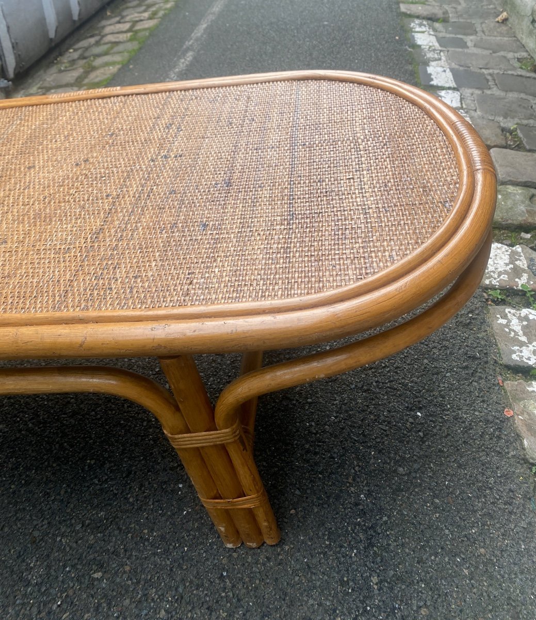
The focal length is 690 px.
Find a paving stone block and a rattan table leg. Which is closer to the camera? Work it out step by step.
Paving stone block: pixel (480, 60), depth ~ 220.6 cm
Rattan table leg: pixel (210, 453), depth ~ 108.4 cm
Compare the depths: 108.4 < 220.6
Closer to the camera: rattan table leg
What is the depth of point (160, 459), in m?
1.306
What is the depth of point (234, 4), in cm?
283.2
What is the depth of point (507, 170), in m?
1.733
